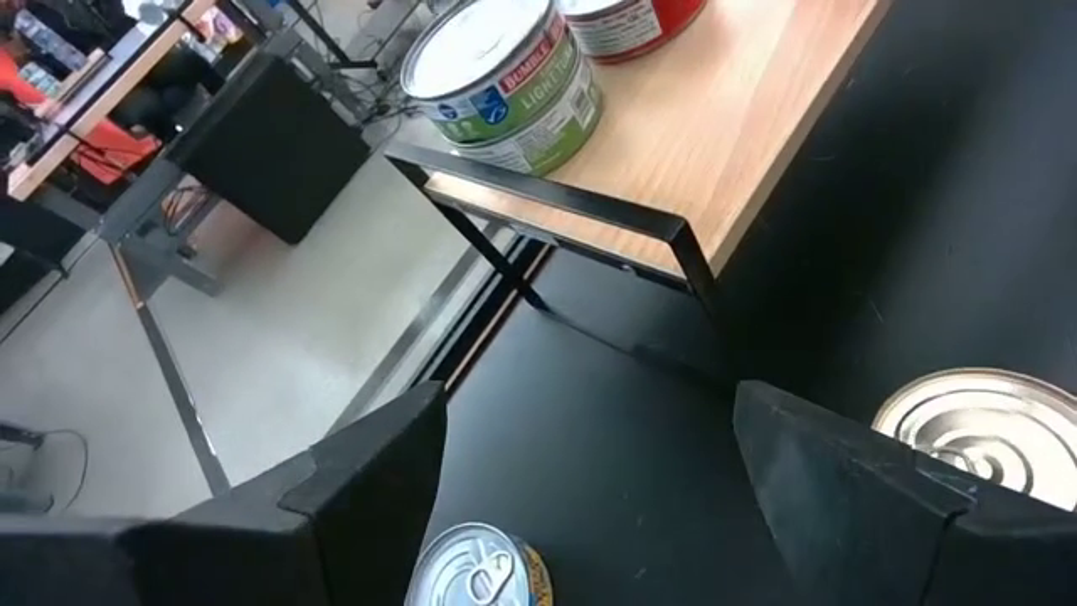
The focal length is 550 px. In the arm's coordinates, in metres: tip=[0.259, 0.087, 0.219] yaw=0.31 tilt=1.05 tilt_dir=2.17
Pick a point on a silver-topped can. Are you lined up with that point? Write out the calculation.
Silver-topped can: at (477, 571)
Where the gripper would land, going straight down: (762, 585)
Error right in the image: about -0.153 m
Error up in the image: about 0.013 m
Image right, in the arm's axes = (cos(yaw), sin(yaw)) = (cos(0.31), sin(0.31)) = (0.952, 0.305)
Image up, in the arm's axes = (-sin(yaw), cos(yaw)) = (-0.305, 0.952)
Move = error right * image right + error up * image up = -0.153 * (0.952, 0.305) + 0.013 * (-0.305, 0.952) = (-0.150, -0.034) m
New position = tip + move = (0.259, 0.087) + (-0.150, -0.034) = (0.109, 0.053) m
Distance to move = sqrt((-0.150)^2 + (-0.034)^2) = 0.154 m
Lined up (within 0.02 m)? 0.154 >= 0.02, so no
